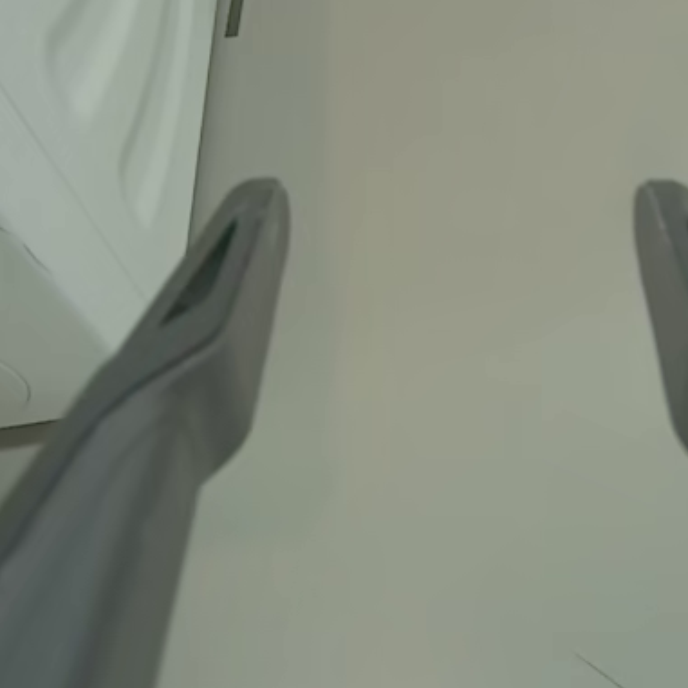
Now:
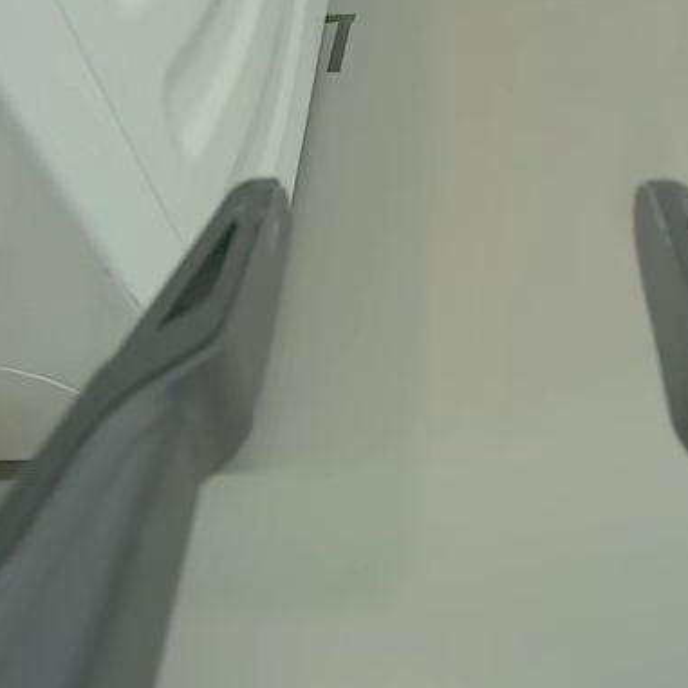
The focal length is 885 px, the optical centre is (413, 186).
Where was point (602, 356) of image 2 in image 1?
[508, 284]
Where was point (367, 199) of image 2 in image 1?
[272, 157]
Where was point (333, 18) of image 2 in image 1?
out of view
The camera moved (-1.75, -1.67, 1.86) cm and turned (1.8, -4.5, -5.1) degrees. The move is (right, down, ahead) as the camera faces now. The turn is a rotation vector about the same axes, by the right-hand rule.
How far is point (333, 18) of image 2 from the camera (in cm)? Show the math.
In image 1: out of view, so can't triangulate
Depth by eye ≈ 82.1 cm
